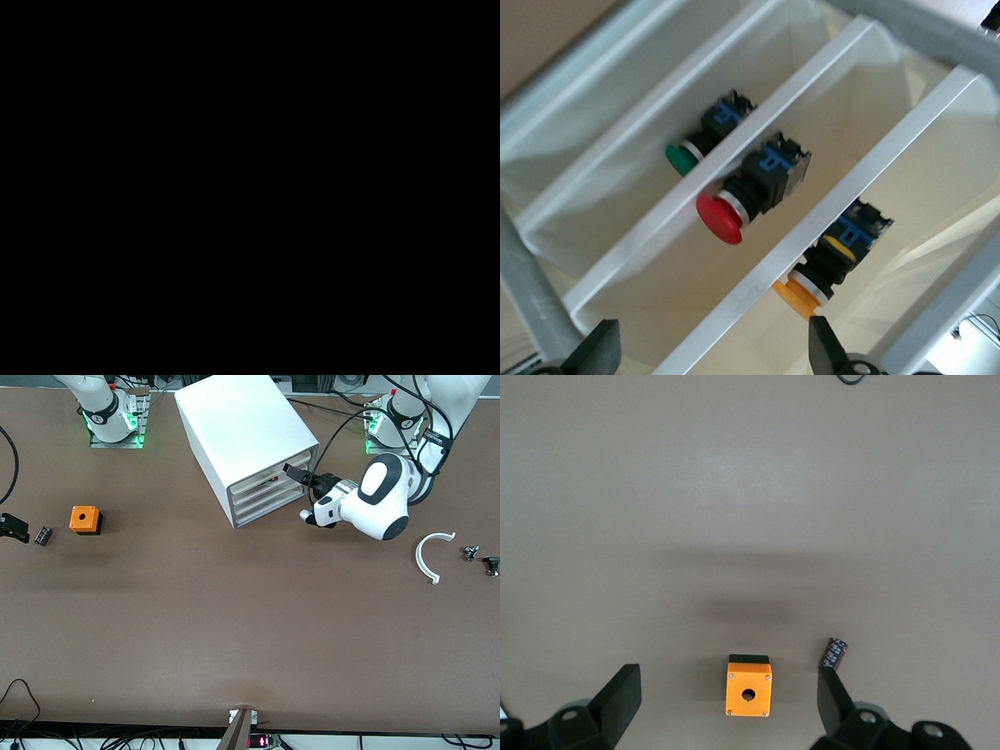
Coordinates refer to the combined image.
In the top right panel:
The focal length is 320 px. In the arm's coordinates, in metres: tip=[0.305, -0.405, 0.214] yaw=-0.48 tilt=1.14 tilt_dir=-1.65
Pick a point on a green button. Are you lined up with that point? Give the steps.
Green button: at (701, 142)
Spot straight below the gripper: (589, 166)
Gap right in the picture ≈ 0.077 m
Gap up in the picture ≈ -0.025 m (measured parallel to the ground, though from here the point appears above the landing spot)
Picture right, in the arm's axes = (cos(yaw), sin(yaw)) = (cos(-0.48), sin(-0.48)) = (0.887, -0.462)
Picture up, in the arm's axes = (-sin(yaw), cos(yaw)) = (0.462, 0.887)
Move = gap right × picture right + gap up × picture up = 0.077 × (0.887, -0.462) + (-0.025) × (0.462, 0.887) = (0.057, -0.058) m
New position = tip + move = (0.305, -0.405) + (0.057, -0.058) = (0.362, -0.463) m
Length of the move = √(0.057² + (-0.058)²) = 0.081 m
Lined up (within 0.02 m)? 0.081 ≥ 0.02, so no
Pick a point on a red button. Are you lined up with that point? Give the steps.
Red button: at (747, 200)
Spot straight below the gripper: (589, 166)
Gap right in the picture ≈ 0.061 m
Gap up in the picture ≈ -0.003 m
Picture right, in the arm's axes = (cos(yaw), sin(yaw)) = (cos(-0.48), sin(-0.48)) = (0.887, -0.462)
Picture up, in the arm's axes = (-sin(yaw), cos(yaw)) = (0.462, 0.887)
Move = gap right × picture right + gap up × picture up = 0.061 × (0.887, -0.462) + (-0.003) × (0.462, 0.887) = (0.053, -0.031) m
New position = tip + move = (0.305, -0.405) + (0.053, -0.031) = (0.358, -0.436) m
Length of the move = √(0.053² + (-0.031)²) = 0.061 m
Lined up (within 0.02 m)? 0.061 ≥ 0.02, so no
